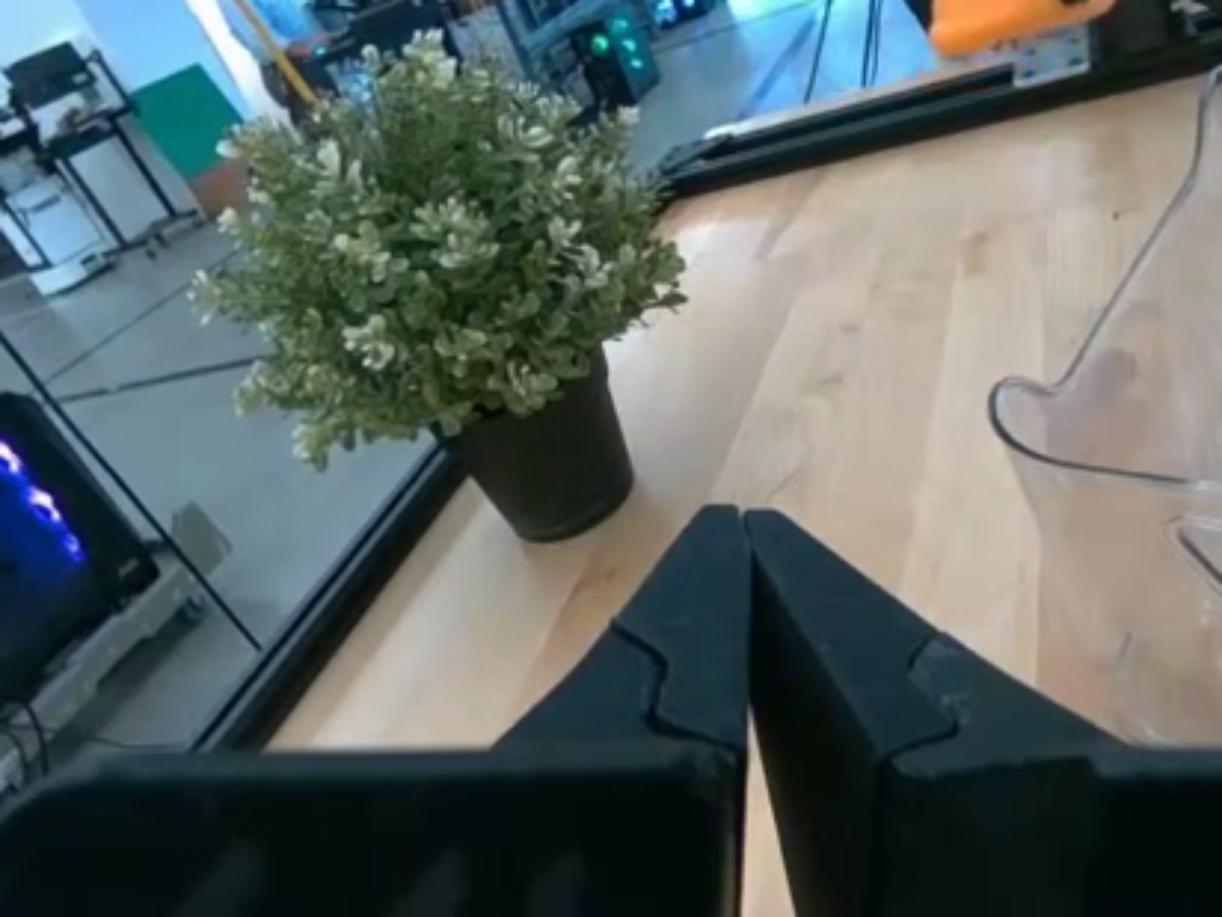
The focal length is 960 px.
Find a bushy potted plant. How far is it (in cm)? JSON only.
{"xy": [455, 259], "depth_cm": 33.1}
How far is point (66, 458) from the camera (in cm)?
228.1
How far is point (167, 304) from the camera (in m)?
4.829
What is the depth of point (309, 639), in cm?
43.5
